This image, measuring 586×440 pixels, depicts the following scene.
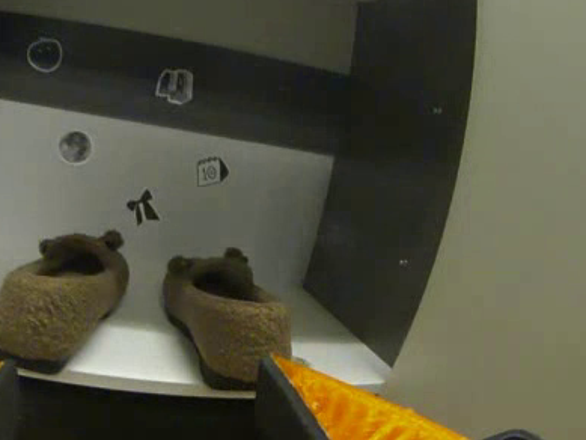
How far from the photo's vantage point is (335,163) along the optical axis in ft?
2.14

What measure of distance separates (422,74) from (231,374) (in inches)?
15.24

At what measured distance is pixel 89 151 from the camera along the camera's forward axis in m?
0.53

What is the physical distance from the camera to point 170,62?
0.55 m

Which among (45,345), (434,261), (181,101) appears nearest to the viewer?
(45,345)

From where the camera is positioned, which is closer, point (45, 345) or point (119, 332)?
point (45, 345)

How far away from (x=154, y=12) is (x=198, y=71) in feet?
0.34

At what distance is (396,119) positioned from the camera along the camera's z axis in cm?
53.2

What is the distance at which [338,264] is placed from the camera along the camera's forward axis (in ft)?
1.99

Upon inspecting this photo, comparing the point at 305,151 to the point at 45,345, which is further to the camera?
the point at 305,151

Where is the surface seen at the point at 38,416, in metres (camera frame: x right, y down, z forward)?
(-0.302, 0.303, 0.513)

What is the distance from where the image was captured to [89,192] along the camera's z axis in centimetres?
53.9

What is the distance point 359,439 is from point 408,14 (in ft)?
1.77

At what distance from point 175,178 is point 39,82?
21.6 cm

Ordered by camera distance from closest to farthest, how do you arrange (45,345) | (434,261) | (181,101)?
(45,345), (434,261), (181,101)

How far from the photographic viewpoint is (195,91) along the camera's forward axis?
56.7cm

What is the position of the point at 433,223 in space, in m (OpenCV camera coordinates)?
(0.135, 0.007, 0.450)

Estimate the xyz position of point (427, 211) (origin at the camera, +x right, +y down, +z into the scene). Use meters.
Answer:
(0.133, -0.006, 0.463)

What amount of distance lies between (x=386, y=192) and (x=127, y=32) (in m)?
0.38

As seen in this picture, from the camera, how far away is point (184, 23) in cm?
54.6

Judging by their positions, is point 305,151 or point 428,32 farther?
point 305,151

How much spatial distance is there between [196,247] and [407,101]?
1.071 feet

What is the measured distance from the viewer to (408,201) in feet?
1.62
